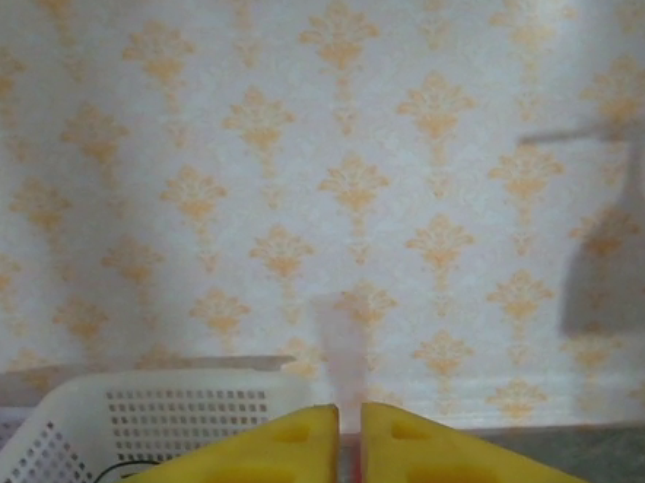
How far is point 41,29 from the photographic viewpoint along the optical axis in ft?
1.465

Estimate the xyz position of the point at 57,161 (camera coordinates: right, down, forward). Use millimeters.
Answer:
(-229, -70, 501)

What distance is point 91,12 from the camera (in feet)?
1.429

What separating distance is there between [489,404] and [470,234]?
0.200m

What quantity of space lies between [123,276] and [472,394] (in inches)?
14.35

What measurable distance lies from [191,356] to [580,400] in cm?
39.7

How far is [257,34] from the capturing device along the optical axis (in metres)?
0.431

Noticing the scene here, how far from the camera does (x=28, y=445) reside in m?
0.525

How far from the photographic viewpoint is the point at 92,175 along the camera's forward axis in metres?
0.504

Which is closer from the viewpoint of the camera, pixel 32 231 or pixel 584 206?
pixel 584 206

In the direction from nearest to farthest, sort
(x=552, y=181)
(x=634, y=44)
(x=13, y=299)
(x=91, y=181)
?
(x=634, y=44) → (x=552, y=181) → (x=91, y=181) → (x=13, y=299)

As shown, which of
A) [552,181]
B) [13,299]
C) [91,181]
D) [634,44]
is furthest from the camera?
[13,299]

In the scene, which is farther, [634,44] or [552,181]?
[552,181]

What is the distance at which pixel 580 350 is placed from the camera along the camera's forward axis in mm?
543

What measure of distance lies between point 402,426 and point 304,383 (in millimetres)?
469

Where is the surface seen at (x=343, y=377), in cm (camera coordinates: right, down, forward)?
(2.2, 13.8, 58.7)

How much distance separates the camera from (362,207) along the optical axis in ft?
1.620

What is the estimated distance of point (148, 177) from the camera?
0.500 m

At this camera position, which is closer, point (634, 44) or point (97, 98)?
point (634, 44)

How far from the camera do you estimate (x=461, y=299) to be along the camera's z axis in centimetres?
52.9

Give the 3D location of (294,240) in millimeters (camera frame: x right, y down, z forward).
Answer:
(-25, -2, 516)

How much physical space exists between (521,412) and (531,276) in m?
0.164

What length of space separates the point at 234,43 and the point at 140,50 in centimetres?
7.5
